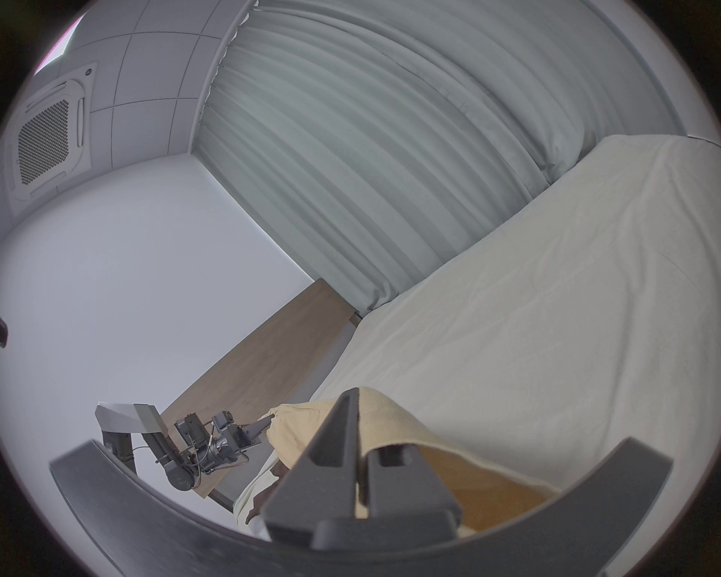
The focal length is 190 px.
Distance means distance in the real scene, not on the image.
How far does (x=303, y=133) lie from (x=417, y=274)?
1177 mm

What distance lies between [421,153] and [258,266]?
1.291 m

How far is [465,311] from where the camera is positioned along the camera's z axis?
0.564 meters

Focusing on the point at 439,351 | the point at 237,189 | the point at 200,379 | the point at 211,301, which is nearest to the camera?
the point at 439,351

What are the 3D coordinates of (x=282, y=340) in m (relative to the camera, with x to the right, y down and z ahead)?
(-0.462, 0.304, 1.098)

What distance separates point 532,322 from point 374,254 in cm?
103.7

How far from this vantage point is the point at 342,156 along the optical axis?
1.019 meters

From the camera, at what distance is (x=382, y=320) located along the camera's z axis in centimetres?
113.5

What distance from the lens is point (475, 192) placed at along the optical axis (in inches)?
33.54

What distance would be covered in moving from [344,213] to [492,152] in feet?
3.028

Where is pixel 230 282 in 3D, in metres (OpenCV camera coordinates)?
(-0.869, -0.043, 1.160)

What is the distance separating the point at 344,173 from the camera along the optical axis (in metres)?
1.065

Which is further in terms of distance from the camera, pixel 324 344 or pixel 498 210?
pixel 324 344

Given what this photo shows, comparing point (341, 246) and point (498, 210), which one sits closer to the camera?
point (498, 210)

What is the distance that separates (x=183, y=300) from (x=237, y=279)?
38.0cm

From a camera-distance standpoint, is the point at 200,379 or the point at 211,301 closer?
the point at 200,379

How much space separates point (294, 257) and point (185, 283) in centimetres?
81.5

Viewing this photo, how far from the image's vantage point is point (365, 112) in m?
0.822

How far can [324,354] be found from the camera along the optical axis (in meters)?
1.214

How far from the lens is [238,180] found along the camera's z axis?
1.341 m

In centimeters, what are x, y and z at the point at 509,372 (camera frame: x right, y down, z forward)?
(27.3, 15.3, 28.6)

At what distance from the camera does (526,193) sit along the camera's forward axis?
0.712 metres

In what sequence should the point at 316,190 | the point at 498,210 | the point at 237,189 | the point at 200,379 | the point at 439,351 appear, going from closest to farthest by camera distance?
the point at 439,351 < the point at 200,379 < the point at 498,210 < the point at 316,190 < the point at 237,189
